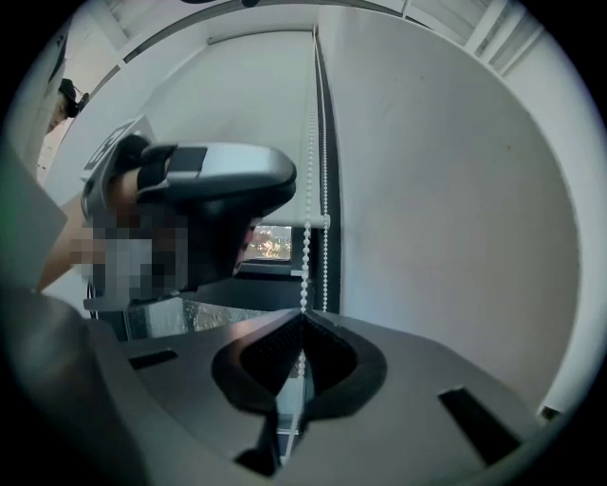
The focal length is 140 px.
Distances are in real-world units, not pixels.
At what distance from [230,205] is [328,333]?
0.104 metres

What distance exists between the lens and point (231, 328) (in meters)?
0.067

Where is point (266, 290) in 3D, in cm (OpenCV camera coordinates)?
(-7.0, 9.5, 25.9)

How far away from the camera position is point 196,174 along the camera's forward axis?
0.208ft

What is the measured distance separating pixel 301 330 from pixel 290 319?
0.017m

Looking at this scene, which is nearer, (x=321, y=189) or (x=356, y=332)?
(x=356, y=332)

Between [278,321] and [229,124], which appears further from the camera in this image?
[229,124]

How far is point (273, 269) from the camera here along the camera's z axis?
0.822ft

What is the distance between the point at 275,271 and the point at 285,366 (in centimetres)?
17.7

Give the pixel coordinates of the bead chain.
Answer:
[305, 266]

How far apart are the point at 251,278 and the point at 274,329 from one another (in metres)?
0.205

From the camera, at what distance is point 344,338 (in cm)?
6.3

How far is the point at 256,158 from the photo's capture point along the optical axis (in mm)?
79

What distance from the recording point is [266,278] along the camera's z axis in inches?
10.25

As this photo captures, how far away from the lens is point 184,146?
0.060 m

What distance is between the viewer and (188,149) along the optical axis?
0.200 ft

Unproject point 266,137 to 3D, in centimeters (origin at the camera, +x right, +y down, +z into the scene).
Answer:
(-6.8, -19.0, 22.4)
